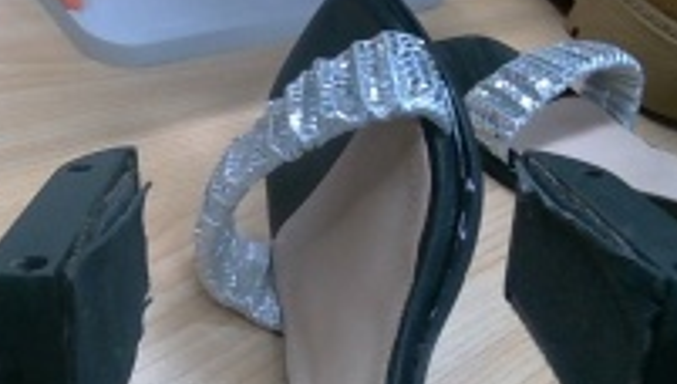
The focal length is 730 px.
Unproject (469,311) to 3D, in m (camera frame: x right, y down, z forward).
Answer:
(0.049, 0.045, 0.277)

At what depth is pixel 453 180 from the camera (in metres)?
0.175

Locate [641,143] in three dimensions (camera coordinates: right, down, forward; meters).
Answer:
(0.148, -0.024, 0.371)

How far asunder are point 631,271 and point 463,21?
1.244ft

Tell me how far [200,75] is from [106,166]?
233mm

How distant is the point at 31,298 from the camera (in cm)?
7.3

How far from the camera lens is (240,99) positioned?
324 millimetres

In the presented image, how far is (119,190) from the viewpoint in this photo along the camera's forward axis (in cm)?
9.7

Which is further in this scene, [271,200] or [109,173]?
[271,200]

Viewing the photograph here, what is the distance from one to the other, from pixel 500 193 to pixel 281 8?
14.2 cm

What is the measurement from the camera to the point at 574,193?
0.099m

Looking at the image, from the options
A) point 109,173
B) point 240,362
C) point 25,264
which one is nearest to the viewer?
point 25,264

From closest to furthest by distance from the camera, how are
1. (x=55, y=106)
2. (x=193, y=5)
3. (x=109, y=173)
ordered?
1. (x=109, y=173)
2. (x=55, y=106)
3. (x=193, y=5)

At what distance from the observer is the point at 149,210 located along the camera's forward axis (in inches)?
10.31

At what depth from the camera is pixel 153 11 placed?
33.2cm

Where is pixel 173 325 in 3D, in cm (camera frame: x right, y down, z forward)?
(-5.3, 4.3, 23.1)

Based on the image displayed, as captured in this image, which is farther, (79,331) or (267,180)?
(267,180)

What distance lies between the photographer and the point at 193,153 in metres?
0.290

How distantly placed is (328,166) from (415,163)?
0.146 ft

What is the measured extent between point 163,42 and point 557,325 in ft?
0.847

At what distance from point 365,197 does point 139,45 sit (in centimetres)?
15.7

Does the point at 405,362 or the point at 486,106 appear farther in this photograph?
the point at 486,106

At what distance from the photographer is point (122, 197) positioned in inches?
3.79
